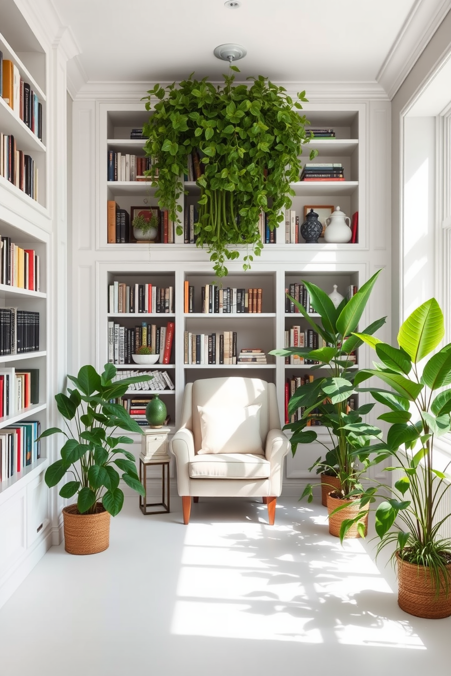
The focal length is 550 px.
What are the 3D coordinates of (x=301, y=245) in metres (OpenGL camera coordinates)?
(0.55, 0.68, -3.98)

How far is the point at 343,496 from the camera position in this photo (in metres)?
3.32

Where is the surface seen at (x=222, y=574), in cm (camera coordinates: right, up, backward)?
(-2, -118, -271)

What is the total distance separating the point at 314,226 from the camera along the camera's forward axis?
3992 mm

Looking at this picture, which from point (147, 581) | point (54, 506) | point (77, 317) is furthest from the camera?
point (77, 317)

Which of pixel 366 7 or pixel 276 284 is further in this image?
pixel 276 284

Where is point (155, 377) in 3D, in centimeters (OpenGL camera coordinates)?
(-52, -29, -405)

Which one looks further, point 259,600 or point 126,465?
point 126,465

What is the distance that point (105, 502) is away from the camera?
2.86 metres

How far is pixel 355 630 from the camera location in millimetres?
2207

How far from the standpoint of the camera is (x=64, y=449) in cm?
280

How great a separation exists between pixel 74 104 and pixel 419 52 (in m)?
2.35

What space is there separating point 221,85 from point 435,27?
1.46 meters

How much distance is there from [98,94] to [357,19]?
1.87 m

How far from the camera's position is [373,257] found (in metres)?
3.98

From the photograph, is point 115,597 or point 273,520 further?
point 273,520

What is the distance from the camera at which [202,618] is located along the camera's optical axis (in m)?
2.28

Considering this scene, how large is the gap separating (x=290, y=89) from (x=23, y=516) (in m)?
3.27

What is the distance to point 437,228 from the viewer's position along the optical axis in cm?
367

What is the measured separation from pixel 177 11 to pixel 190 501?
2.84 meters

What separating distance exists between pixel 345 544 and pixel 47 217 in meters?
2.51

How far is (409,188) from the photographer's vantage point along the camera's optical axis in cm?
370

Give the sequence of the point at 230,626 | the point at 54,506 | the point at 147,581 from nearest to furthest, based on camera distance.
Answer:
the point at 230,626 → the point at 147,581 → the point at 54,506
